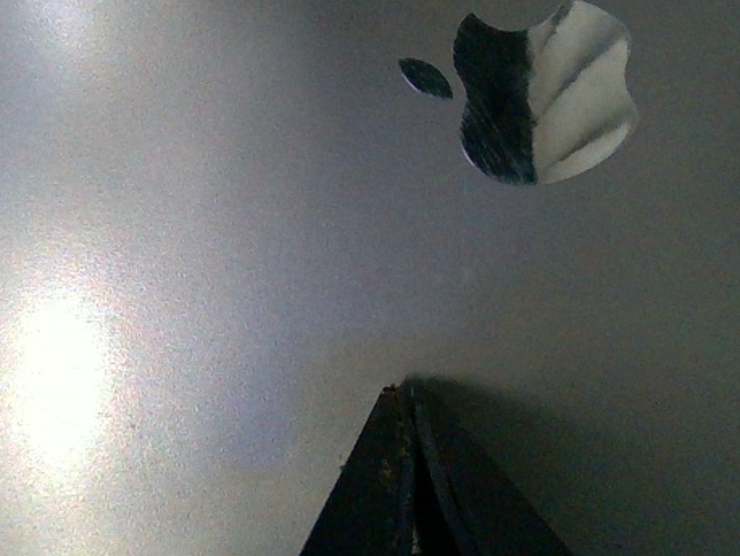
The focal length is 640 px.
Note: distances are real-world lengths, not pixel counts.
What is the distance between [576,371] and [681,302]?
19 mm

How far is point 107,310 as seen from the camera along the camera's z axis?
0.106m

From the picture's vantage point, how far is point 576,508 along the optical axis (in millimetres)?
102

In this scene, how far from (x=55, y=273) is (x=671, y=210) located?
0.101 metres

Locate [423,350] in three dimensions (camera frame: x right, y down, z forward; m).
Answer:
(0.008, 0.012, 0.103)

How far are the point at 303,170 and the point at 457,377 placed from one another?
1.63 inches

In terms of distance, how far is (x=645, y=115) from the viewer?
10.1 cm

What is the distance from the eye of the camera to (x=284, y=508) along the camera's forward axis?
10.3 cm

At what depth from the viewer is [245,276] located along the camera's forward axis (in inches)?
4.12

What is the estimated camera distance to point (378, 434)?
0.085 m

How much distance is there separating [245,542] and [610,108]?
0.090 m

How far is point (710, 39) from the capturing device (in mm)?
100

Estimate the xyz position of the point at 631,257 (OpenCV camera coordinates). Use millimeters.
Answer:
(40, -3, 101)

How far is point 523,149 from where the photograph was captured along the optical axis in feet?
0.335

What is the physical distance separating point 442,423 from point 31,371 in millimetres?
70

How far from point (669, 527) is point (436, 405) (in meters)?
0.042

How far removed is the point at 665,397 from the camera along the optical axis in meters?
0.101

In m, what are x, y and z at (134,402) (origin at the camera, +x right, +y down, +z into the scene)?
(-0.039, 0.021, 0.105)
